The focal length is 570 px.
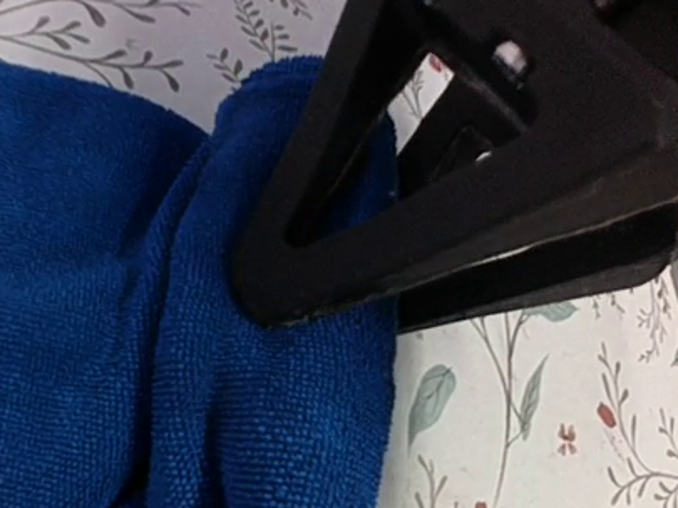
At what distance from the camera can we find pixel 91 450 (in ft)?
0.30

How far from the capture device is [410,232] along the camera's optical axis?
0.08 metres

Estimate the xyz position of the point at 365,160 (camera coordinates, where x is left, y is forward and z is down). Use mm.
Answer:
(-5, 113, -19)

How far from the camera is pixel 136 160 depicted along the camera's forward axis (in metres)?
0.13

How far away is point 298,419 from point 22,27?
13.5 cm

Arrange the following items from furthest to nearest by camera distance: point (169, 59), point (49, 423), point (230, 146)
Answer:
point (169, 59)
point (230, 146)
point (49, 423)

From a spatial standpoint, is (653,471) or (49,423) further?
(653,471)

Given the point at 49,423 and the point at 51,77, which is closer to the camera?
the point at 49,423

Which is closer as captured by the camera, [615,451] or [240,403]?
[240,403]

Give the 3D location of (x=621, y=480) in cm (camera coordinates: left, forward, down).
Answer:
(-9.9, 17.0, 7.6)

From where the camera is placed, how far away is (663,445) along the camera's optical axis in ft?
0.62

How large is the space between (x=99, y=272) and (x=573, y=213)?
8.9 cm

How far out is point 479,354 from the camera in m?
0.16

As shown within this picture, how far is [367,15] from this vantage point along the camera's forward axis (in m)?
0.09

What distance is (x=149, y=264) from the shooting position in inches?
4.49

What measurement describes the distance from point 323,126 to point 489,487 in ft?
0.35

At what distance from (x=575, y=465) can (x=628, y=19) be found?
140 millimetres

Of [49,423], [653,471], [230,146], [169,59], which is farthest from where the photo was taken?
[653,471]

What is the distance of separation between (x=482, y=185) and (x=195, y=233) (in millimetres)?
58

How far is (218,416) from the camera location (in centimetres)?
9.2

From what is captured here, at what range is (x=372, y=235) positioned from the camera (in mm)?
89

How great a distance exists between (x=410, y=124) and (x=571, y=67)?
0.421 feet

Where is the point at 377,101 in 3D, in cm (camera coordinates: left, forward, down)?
(-0.7, 10.2, -2.8)
